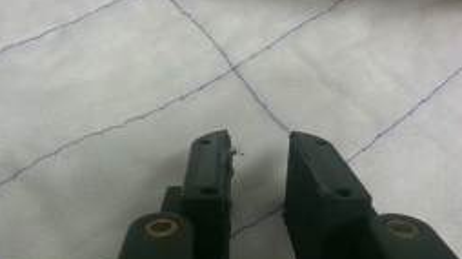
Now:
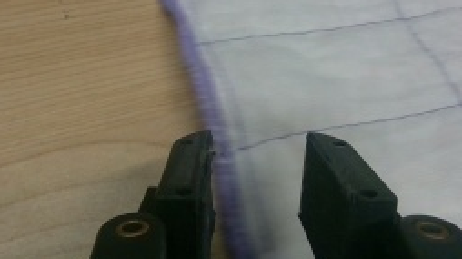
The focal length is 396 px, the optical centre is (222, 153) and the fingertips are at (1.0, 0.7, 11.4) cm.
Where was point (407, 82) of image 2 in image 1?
[166, 62]
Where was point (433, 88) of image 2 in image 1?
[199, 59]
